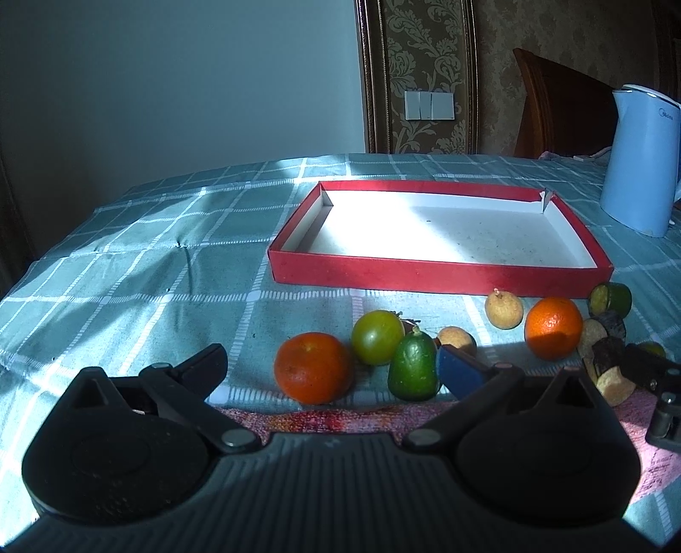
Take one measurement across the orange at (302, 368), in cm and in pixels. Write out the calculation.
Physical size ≈ 4.5 cm
Edges: (273, 368), (354, 368)
Size in pixels = 354 − 273 = 81 px
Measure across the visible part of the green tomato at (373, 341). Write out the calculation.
Physical size ≈ 3.6 cm
Edges: (362, 362), (390, 311)
Size in pixels = √((390 − 362)² + (362 − 311)²) = 58 px
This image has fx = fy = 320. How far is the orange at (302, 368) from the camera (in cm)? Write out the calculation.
Distance from the camera = focal length × physical size / size in pixels = 320 × 4.5 / 81 = 17.8 cm
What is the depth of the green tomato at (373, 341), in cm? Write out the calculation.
Distance from the camera = focal length × physical size / size in pixels = 320 × 3.6 / 58 = 19.9 cm
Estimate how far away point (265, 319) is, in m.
0.241
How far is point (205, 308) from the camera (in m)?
0.257
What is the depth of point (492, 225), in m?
0.338
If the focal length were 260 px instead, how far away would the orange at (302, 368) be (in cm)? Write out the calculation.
Distance from the camera = focal length × physical size / size in pixels = 260 × 4.5 / 81 = 14.4 cm
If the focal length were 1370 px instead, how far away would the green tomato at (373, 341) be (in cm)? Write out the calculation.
Distance from the camera = focal length × physical size / size in pixels = 1370 × 3.6 / 58 = 85.0 cm
